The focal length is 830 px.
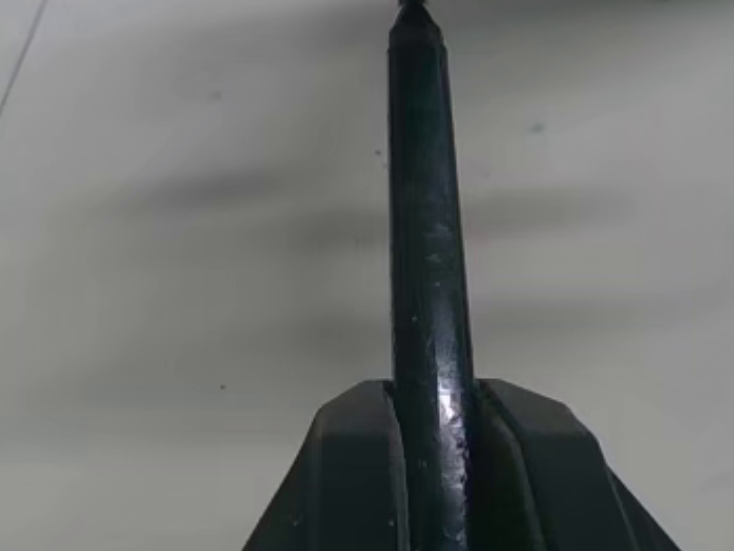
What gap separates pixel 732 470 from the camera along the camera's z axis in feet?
0.556

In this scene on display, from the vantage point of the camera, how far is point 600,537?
6.5cm

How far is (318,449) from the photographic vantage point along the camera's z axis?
0.075 m

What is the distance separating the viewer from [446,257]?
104mm

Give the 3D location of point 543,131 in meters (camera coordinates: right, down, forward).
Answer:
(0.049, -0.040, 0.235)

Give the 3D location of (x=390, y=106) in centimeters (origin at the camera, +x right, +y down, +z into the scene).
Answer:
(0.3, -2.4, 11.9)

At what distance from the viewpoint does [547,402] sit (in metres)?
0.085

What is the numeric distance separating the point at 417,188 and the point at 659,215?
12.3 cm

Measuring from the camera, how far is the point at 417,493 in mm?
85

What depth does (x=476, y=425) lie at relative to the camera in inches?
3.49

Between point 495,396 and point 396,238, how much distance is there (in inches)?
1.12

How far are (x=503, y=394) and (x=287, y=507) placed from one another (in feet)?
0.092

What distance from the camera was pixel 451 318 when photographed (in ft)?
0.319

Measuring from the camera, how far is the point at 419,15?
125 millimetres

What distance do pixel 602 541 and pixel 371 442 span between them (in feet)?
0.072

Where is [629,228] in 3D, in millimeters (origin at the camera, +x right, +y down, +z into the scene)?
(66, -12, 211)
